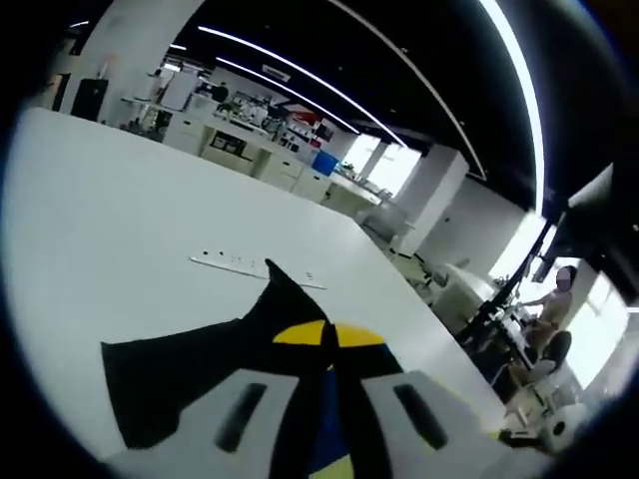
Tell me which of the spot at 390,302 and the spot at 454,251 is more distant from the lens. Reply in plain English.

Between the spot at 454,251 and the spot at 390,302, the one that lies farther from the camera is the spot at 454,251.

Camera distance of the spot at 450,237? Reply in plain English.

In camera coordinates, the spot at 450,237 has a depth of 4.16 meters.

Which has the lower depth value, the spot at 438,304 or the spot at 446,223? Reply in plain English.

For the spot at 438,304 versus the spot at 446,223, closer to the camera is the spot at 438,304.

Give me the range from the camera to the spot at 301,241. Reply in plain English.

The distance between the lens and the spot at 301,241 is 0.59 meters.

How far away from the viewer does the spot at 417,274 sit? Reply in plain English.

Seen from the camera, the spot at 417,274 lies at a depth of 3.56 meters.

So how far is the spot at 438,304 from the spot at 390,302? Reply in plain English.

The segment joining the spot at 438,304 and the spot at 390,302 has a length of 2.35 meters.

